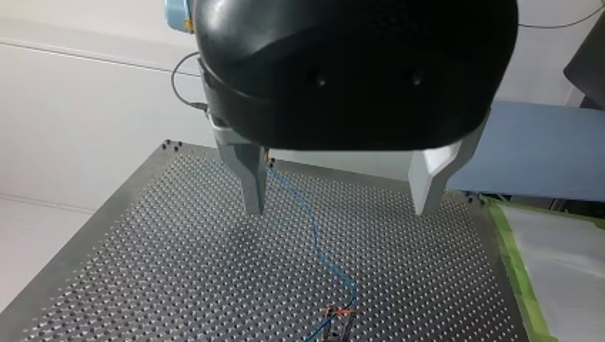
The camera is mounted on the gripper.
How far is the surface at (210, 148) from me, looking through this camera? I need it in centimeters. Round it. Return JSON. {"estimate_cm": 111}
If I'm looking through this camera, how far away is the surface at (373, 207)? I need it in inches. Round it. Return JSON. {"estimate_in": 39}
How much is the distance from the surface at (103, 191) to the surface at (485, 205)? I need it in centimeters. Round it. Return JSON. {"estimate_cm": 148}
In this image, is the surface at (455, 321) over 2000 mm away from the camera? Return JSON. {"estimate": false}
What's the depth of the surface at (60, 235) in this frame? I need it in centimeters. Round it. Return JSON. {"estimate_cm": 174}
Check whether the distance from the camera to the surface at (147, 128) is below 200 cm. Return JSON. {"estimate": true}
